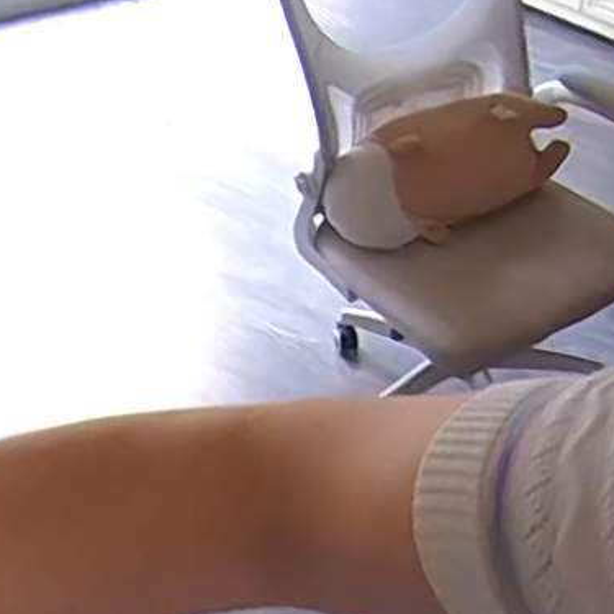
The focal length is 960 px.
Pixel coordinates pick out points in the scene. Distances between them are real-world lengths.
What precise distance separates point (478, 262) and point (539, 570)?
1280 mm

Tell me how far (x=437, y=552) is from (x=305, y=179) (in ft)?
4.139

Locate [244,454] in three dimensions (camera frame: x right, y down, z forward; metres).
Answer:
(-0.018, 0.044, 0.293)

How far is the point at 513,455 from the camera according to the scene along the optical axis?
0.774ft

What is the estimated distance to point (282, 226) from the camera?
2.143m

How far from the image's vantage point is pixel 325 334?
1.833 metres

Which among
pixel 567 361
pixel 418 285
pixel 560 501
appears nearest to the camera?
pixel 560 501

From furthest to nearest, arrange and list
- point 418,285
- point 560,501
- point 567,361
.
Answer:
point 567,361, point 418,285, point 560,501

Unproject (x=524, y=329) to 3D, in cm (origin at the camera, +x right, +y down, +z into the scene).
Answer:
(32.7, 3.4, 142.1)

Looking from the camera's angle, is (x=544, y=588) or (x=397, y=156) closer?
(x=544, y=588)

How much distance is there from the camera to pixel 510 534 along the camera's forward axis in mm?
229

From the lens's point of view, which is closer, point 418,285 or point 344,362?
point 418,285

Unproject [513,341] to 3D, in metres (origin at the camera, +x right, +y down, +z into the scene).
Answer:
(0.310, 0.052, 1.424)

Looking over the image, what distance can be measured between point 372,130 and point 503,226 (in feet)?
0.862

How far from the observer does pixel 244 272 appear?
6.429 ft

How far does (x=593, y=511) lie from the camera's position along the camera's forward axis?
21.5cm

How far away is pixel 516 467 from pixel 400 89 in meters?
1.385

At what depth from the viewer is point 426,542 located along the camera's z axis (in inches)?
9.57

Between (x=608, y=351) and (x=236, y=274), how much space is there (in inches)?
30.31

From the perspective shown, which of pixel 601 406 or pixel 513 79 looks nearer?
pixel 601 406

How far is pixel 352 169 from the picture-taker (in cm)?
145.1

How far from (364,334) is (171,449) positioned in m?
1.498

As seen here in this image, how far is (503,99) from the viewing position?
154.7 centimetres
